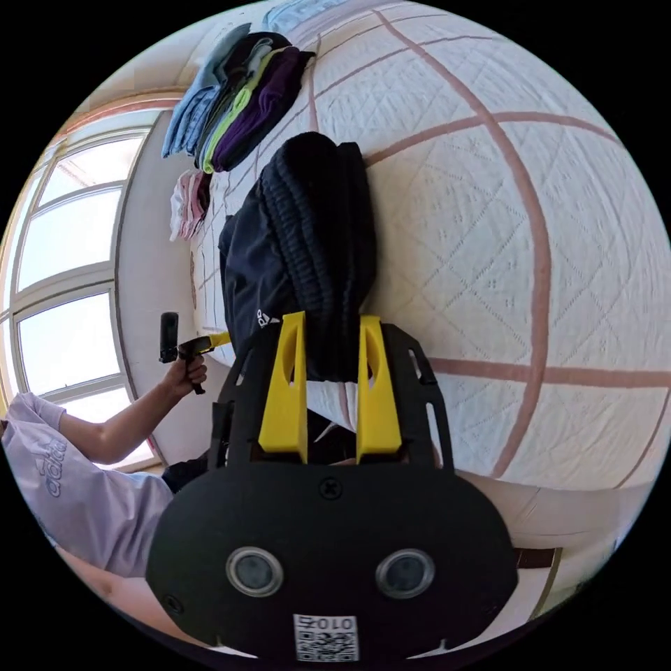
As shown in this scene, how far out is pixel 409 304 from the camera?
0.16 metres

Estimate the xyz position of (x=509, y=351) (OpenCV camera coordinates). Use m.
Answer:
(0.124, 0.007, 0.108)

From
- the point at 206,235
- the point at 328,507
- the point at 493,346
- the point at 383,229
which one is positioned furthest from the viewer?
the point at 206,235

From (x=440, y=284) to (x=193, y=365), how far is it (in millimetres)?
551

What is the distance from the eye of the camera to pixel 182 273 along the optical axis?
101.5 cm

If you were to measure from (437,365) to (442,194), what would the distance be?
14.5 cm

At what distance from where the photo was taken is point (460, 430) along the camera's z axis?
147mm

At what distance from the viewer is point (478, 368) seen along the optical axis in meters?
0.13

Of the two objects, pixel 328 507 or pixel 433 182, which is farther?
pixel 433 182

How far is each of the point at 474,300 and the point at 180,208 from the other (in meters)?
1.10

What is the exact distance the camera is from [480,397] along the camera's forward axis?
0.13m

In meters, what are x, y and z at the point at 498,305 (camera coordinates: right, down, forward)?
(0.113, -0.025, 0.109)

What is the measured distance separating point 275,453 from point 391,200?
0.20 m

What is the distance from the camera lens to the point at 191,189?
0.58 metres

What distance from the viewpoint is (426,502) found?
0.133 ft

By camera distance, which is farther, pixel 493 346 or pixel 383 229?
pixel 383 229

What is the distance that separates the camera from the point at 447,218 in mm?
124

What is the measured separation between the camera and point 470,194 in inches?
4.16

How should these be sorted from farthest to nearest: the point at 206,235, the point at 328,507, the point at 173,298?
the point at 173,298 > the point at 206,235 > the point at 328,507

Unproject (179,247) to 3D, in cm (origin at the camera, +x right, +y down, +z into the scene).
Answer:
(-104.5, -62.8, 97.1)

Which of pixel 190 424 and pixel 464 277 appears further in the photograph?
pixel 190 424

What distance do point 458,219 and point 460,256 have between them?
3.2 cm

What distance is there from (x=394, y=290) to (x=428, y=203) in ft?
0.27
